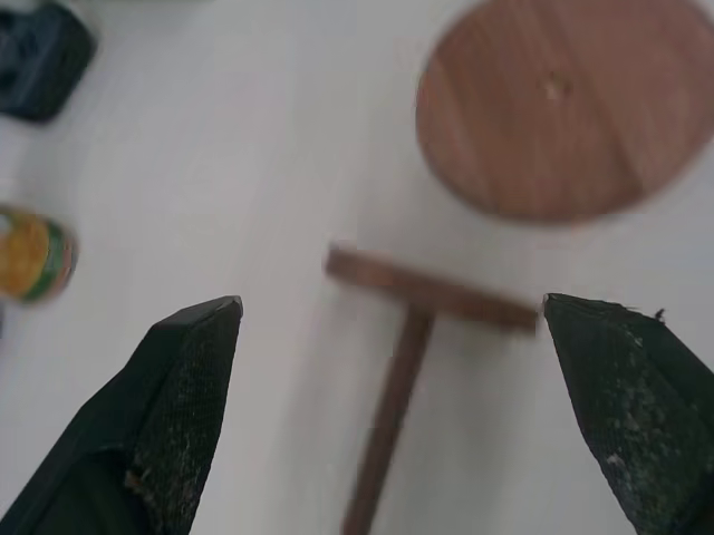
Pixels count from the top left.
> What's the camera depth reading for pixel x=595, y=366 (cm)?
Approximately 8.1 cm.
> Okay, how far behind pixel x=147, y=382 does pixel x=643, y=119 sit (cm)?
Looks like 13.6 cm.
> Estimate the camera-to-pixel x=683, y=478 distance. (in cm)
About 6.1 cm.
